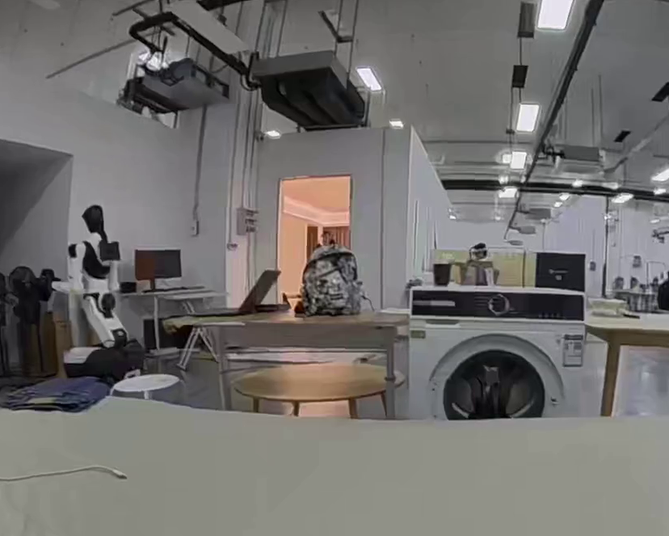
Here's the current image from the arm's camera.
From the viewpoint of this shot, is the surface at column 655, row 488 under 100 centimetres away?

yes

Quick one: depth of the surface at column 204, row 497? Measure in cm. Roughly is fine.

approximately 62 centimetres

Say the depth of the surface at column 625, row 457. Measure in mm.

approximately 645 millimetres

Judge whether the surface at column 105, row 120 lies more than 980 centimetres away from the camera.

no

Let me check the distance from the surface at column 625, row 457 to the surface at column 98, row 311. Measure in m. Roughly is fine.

approximately 4.10 metres

